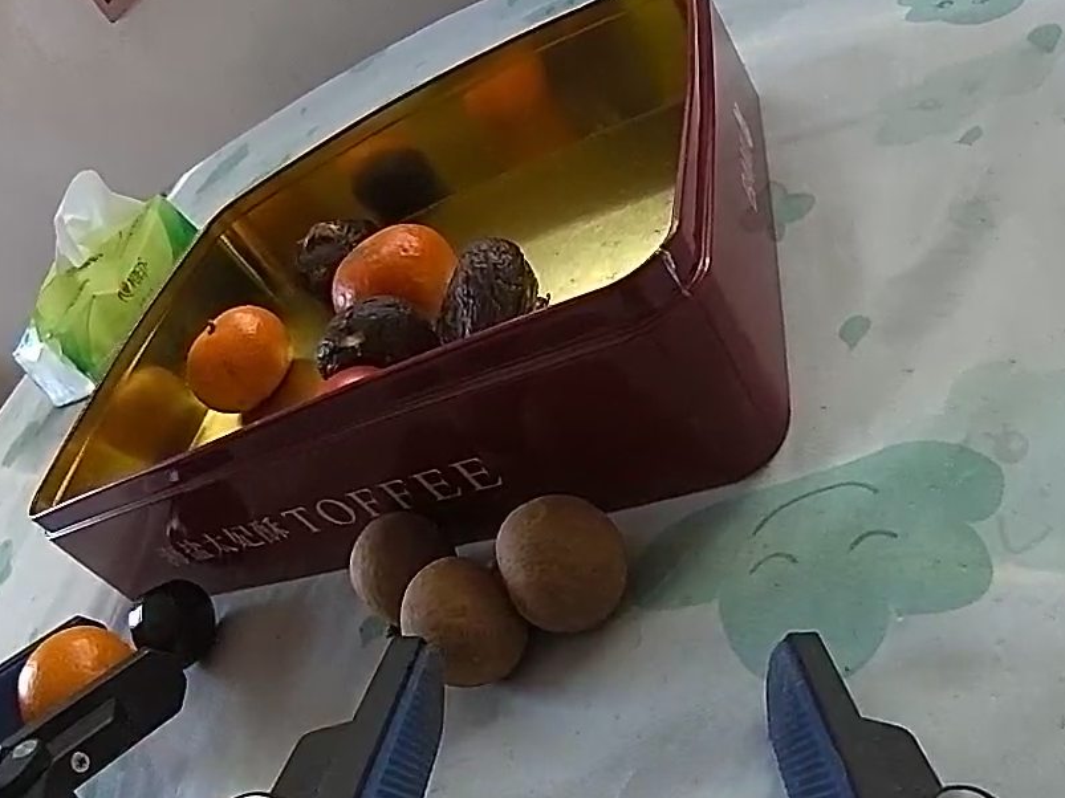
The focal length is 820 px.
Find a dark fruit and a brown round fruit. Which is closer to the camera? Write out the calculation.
Dark fruit: pixel (382, 328), depth ≈ 21.4 cm
Brown round fruit: pixel (397, 542), depth ≈ 16.8 cm
Comparison: 16.8 < 21.4
Closer to the camera: brown round fruit
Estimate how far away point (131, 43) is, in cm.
82.2
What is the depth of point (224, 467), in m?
0.18
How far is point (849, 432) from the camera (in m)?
0.15
